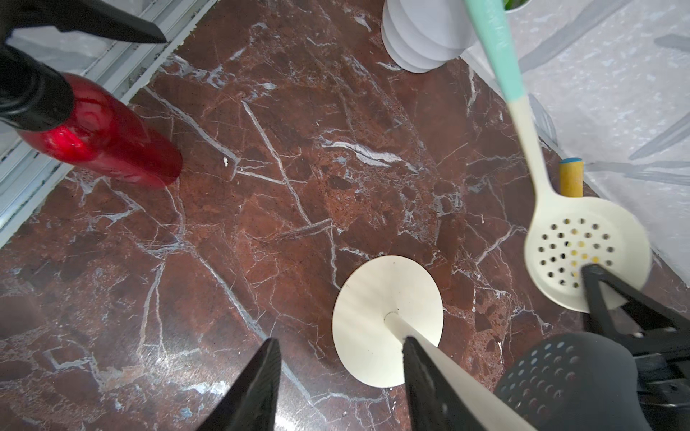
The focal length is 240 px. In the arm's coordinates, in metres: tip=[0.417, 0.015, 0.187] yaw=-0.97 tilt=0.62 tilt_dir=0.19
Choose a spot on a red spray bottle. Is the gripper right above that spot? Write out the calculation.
Red spray bottle: at (61, 111)
Going straight down, the gripper lands at: (298, 279)
Gap right in the image ≈ -0.130 m
Gap up in the image ≈ 0.100 m
Image right, in the arm's axes = (cos(yaw), sin(yaw)) = (cos(-0.97), sin(-0.97)) = (0.565, -0.825)
Image up, in the arm's axes = (-sin(yaw), cos(yaw)) = (0.825, 0.565)
Move = gap right × image right + gap up × image up = -0.130 × (0.565, -0.825) + 0.100 × (0.825, 0.565) = (0.009, 0.164) m
New position = tip + move = (0.417, 0.015) + (0.009, 0.164) = (0.426, 0.179) m
Distance to move = √(0.009² + 0.164²) = 0.164 m
Lined up (within 0.02 m)? 0.164 ≥ 0.02, so no
